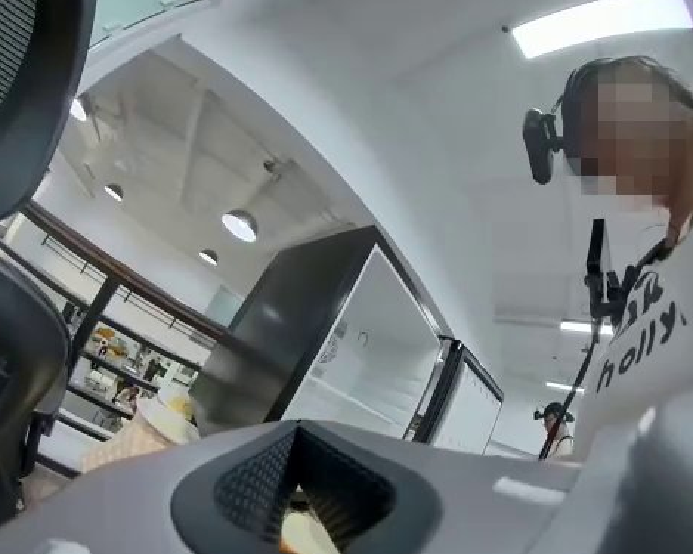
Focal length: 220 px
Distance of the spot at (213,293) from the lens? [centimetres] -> approx. 457.1 centimetres
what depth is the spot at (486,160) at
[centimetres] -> approx. 222.5 centimetres
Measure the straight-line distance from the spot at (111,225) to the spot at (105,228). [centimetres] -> approx. 14.3 centimetres
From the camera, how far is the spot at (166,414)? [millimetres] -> approx. 289 millimetres
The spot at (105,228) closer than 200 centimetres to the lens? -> no
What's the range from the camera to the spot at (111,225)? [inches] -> approx. 119.7 inches
